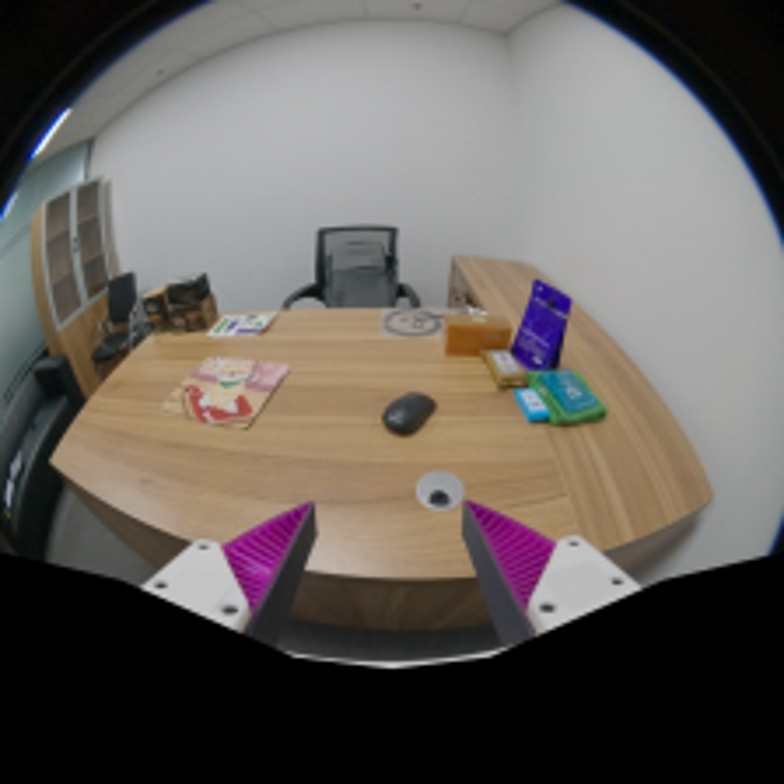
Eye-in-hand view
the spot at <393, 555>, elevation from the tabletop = 0.0 inches
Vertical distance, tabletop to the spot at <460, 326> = 2.8 inches
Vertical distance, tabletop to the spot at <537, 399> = 0.7 inches
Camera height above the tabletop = 14.7 inches
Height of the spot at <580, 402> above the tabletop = 1.1 inches
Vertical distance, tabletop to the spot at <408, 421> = 0.9 inches
